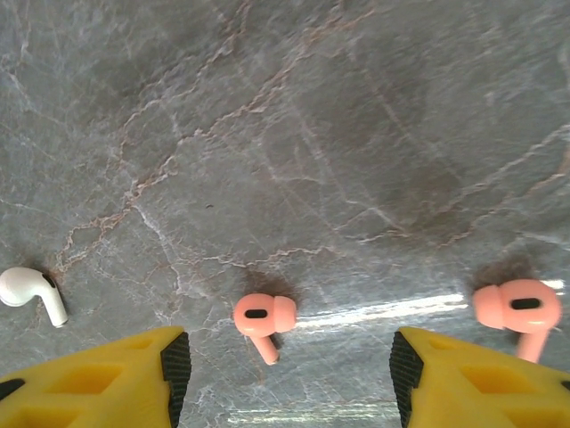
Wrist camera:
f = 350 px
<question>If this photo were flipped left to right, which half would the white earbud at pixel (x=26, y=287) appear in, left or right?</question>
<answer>right</answer>
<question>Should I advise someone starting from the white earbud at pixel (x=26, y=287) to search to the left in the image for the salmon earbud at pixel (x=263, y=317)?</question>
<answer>no</answer>
